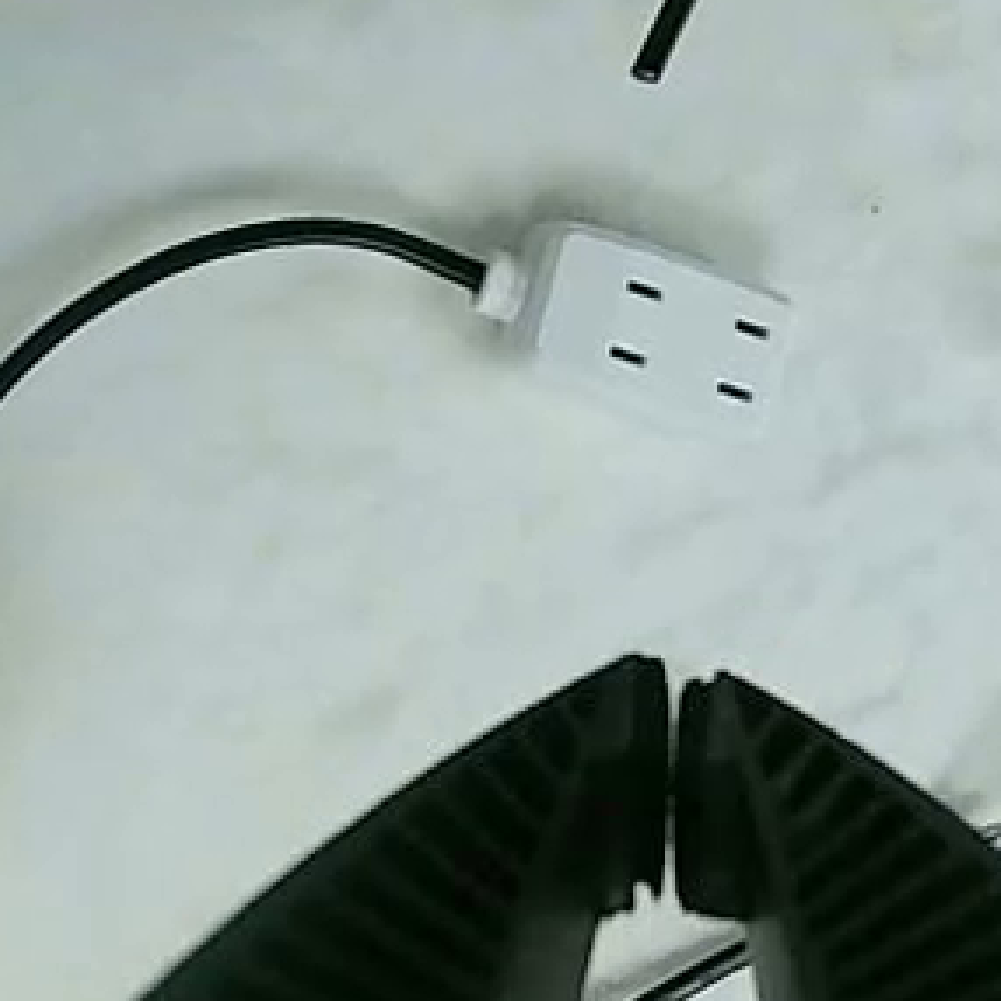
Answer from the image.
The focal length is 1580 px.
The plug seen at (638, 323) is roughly 2.7 cm across.
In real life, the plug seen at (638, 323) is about 5.3 cm long.
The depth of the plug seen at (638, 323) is 26.9 cm.
